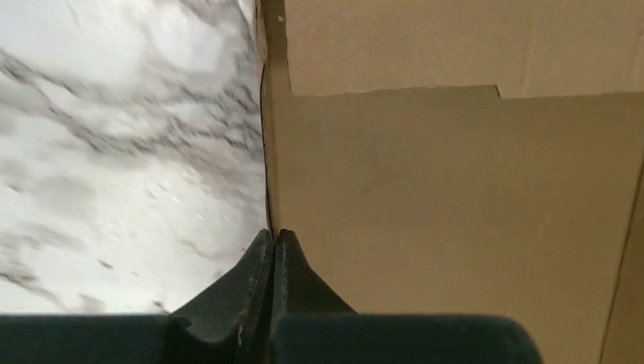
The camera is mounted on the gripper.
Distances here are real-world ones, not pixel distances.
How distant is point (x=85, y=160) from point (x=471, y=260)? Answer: 19.3 cm
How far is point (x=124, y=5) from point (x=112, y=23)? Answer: 0.9 cm
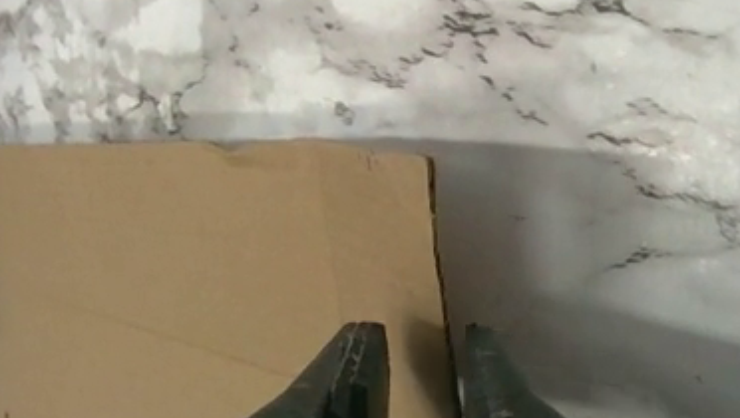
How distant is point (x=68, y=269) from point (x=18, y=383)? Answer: 8.9 cm
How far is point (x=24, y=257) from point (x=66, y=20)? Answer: 9.2 cm
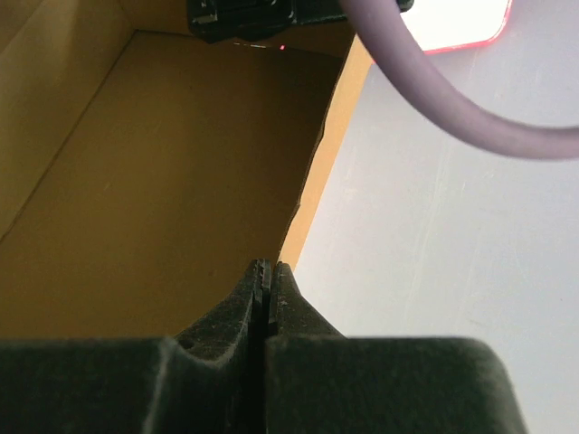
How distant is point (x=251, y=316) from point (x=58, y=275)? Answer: 18.6 cm
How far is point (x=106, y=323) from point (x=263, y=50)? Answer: 19.8 cm
